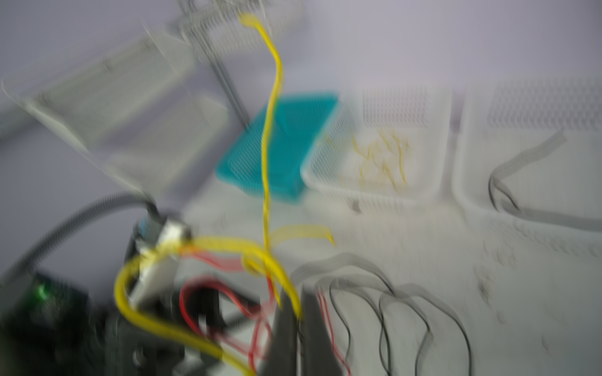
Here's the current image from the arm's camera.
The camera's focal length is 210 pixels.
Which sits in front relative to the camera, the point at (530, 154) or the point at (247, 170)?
Looks like the point at (530, 154).

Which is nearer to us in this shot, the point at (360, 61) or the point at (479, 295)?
The point at (479, 295) is nearer.

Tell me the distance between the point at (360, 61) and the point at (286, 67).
Approximately 23.4 centimetres.

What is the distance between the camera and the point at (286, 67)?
Roughly 66.9 centimetres from the viewpoint.

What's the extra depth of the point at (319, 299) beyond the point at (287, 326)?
Close to 31.6 centimetres.

